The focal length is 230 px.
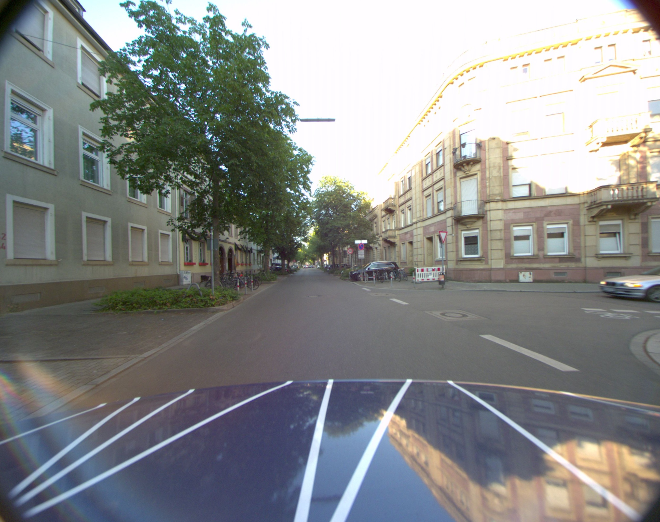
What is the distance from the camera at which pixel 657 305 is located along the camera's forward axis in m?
7.95

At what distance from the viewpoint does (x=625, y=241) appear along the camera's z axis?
1259 centimetres

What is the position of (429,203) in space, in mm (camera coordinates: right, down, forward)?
(8349, -5053, 19614)

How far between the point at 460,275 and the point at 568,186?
7607 mm

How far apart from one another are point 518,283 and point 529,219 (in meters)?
3.92

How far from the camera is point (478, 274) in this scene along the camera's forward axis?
48.2 ft

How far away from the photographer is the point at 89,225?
34.2 feet

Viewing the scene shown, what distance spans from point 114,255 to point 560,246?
965 inches

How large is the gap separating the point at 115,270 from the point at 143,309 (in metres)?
5.44

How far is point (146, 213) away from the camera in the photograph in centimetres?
1387

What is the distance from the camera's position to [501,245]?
14.2 m

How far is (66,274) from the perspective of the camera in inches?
363

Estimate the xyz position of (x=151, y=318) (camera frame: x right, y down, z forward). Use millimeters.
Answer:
(-5925, 1794, 7619)

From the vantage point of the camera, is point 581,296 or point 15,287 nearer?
point 15,287

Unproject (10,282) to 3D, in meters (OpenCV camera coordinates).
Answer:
(-10.40, 0.61, 7.52)

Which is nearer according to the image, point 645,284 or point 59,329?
point 59,329

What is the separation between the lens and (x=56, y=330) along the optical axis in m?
6.25

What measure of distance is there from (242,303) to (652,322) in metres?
13.2

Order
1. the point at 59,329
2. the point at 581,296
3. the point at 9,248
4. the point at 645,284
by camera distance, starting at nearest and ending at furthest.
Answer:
1. the point at 59,329
2. the point at 9,248
3. the point at 645,284
4. the point at 581,296

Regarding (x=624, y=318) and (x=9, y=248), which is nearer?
(x=624, y=318)

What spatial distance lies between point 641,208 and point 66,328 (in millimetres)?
24179

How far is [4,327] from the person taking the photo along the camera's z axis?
6.44 meters

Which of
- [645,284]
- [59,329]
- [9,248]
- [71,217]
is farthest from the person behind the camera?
[71,217]
